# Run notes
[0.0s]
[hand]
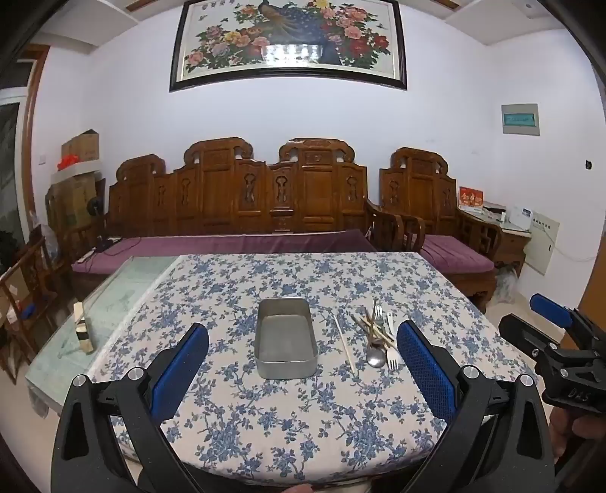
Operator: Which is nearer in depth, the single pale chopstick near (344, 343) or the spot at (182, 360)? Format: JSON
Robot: {"estimate": "spot at (182, 360)"}
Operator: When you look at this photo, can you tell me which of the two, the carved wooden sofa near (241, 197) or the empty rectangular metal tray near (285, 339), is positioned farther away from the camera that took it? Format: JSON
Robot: {"estimate": "carved wooden sofa"}
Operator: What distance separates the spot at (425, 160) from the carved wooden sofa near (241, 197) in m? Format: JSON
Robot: {"estimate_m": 1.41}
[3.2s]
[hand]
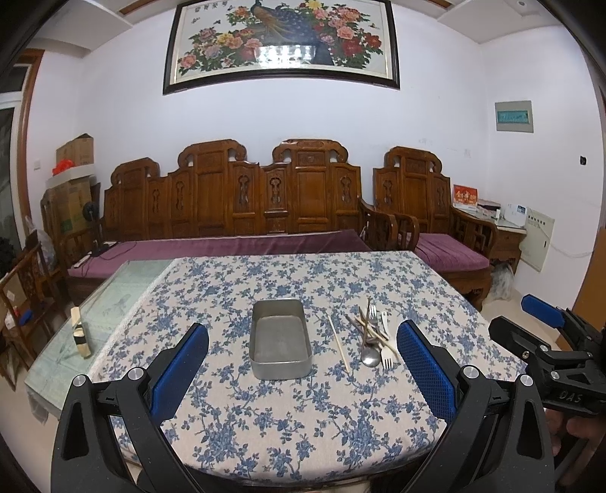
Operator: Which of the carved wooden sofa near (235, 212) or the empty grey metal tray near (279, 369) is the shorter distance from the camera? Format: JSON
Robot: {"estimate": "empty grey metal tray"}
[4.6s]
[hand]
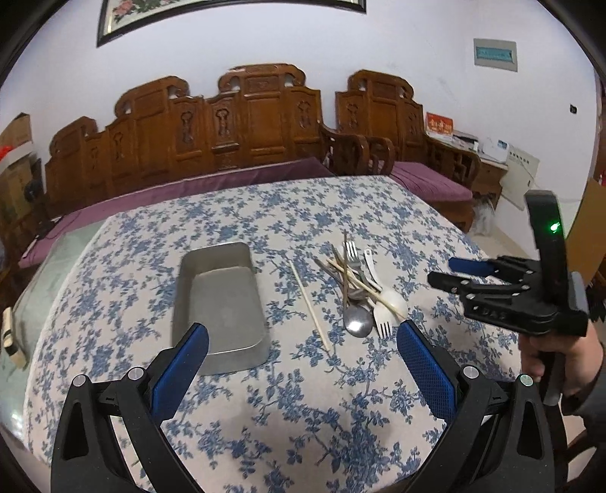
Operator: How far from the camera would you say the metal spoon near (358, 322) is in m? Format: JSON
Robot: {"estimate_m": 0.33}
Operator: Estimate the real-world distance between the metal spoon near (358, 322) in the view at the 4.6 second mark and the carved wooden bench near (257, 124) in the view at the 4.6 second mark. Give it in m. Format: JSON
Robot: {"estimate_m": 1.28}
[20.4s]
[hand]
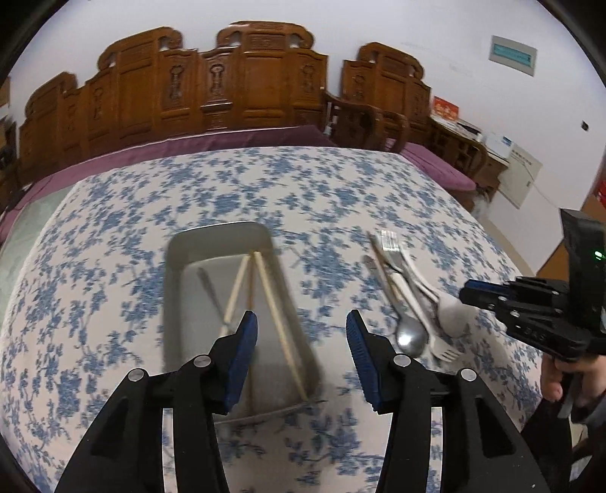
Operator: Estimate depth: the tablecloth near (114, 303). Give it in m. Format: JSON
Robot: {"estimate_m": 0.22}
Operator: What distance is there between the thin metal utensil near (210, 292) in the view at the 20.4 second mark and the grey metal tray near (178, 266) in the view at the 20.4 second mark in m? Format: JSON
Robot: {"estimate_m": 0.05}
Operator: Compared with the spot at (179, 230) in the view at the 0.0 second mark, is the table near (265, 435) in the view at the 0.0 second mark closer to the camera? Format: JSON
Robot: {"estimate": true}
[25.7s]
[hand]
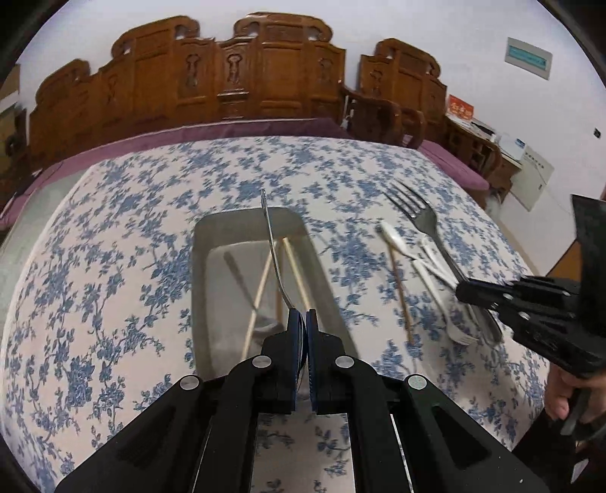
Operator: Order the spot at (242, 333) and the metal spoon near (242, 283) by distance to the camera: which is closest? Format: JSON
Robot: {"estimate": "spot at (242, 333)"}
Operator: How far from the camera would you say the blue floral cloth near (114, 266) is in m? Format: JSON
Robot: {"estimate_m": 0.24}
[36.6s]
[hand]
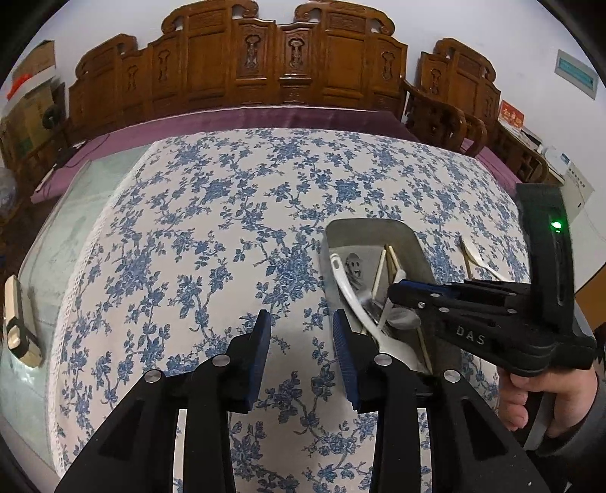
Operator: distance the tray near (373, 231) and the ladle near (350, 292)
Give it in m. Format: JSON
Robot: {"estimate_m": 0.10}
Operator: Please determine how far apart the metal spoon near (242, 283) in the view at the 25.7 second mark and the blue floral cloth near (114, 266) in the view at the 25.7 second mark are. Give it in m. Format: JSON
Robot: {"estimate_m": 0.19}
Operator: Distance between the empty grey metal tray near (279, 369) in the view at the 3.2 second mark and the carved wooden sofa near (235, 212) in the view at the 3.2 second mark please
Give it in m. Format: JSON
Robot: {"estimate_m": 1.32}
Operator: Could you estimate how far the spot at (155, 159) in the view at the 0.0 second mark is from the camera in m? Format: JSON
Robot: {"estimate_m": 1.43}
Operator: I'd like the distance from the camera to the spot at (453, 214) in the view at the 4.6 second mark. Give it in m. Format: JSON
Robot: {"estimate_m": 1.10}
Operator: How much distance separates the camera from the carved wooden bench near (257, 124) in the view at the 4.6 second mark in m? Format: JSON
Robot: {"estimate_m": 1.19}
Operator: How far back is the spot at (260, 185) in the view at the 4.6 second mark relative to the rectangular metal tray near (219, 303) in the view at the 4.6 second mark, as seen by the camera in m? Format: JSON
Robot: {"estimate_m": 0.39}
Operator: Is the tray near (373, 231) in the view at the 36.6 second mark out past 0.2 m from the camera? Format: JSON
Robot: {"estimate": true}
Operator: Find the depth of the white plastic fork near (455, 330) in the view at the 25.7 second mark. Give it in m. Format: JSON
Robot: {"estimate_m": 0.24}
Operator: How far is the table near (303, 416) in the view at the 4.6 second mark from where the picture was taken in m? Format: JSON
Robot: {"estimate_m": 0.22}
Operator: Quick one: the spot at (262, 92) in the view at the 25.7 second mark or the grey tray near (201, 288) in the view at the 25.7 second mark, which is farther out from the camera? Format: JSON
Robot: {"estimate": "spot at (262, 92) in the view at the 25.7 second mark"}
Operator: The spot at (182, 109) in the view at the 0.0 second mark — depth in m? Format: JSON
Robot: {"estimate_m": 1.32}
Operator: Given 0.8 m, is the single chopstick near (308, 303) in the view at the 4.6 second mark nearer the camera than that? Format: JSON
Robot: {"estimate": true}
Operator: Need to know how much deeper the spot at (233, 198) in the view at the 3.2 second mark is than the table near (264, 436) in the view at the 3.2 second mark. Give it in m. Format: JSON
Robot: {"estimate_m": 1.23}
